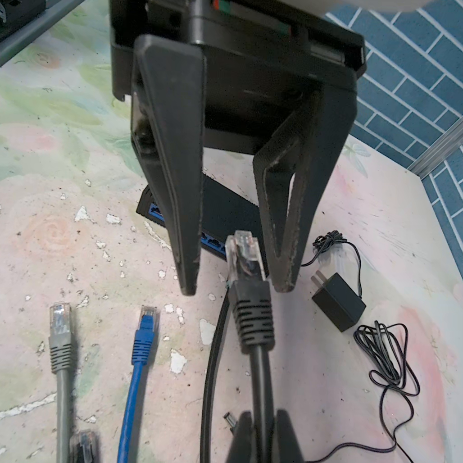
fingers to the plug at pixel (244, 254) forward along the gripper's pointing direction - 3.7 centimeters
